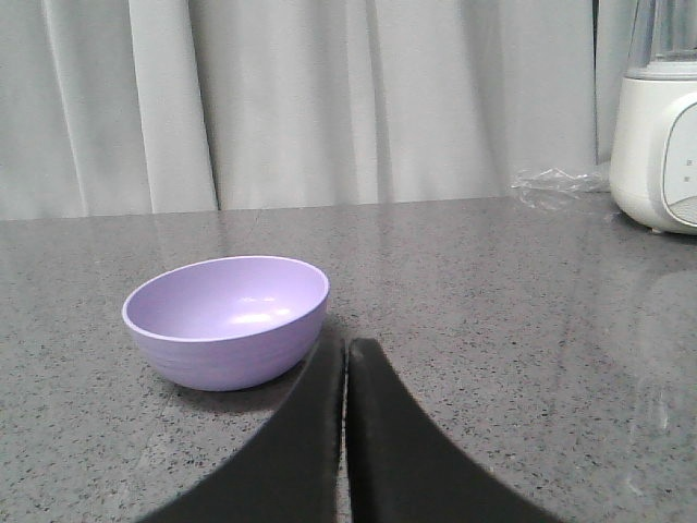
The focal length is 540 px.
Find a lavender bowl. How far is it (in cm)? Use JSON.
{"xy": [223, 324], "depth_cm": 40.6}
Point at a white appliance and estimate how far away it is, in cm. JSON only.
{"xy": [655, 151], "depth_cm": 55.4}
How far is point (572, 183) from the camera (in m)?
0.79
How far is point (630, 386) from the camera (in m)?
0.34
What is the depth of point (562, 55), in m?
0.75
